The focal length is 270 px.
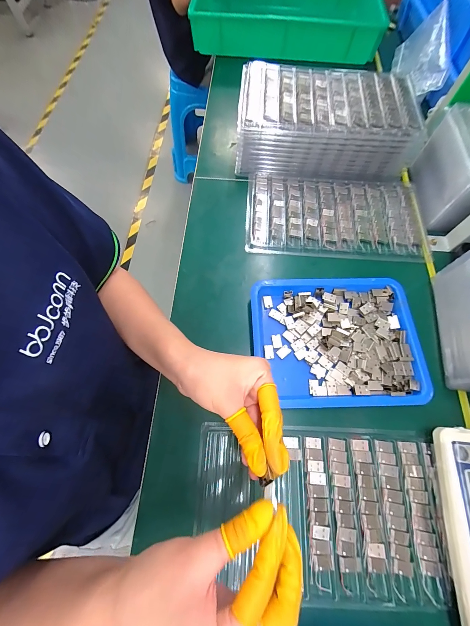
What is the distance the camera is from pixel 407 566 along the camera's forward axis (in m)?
0.27

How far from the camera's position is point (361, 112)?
43.0cm

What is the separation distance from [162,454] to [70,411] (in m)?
0.14

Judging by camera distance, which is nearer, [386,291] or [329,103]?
[386,291]

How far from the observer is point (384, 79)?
45.8 cm

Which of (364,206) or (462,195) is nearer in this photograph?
(462,195)

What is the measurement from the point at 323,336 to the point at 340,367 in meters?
0.04

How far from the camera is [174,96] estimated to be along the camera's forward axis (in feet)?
3.92

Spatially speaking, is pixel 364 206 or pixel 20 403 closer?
pixel 20 403

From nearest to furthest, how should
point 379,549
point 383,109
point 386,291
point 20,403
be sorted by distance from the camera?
1. point 20,403
2. point 379,549
3. point 386,291
4. point 383,109

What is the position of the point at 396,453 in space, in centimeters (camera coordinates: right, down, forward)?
(19.0, 16.5, 31.3)

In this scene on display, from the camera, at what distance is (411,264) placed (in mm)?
419

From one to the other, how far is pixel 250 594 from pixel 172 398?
20.2 cm

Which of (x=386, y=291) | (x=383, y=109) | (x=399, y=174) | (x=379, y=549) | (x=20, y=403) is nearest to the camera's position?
(x=20, y=403)

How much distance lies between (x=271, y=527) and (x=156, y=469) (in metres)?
0.18

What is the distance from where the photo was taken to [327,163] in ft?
1.55

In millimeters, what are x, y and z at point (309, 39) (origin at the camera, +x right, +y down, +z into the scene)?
(177, -653, 635)

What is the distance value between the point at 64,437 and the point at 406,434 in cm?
36.9

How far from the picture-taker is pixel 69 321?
0.22m

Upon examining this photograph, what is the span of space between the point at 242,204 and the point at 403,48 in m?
0.50

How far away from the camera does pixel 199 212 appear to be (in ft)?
1.53

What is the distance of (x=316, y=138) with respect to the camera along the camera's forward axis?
0.43 m

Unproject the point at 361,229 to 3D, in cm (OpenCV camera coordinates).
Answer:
(20.8, -13.7, 43.7)
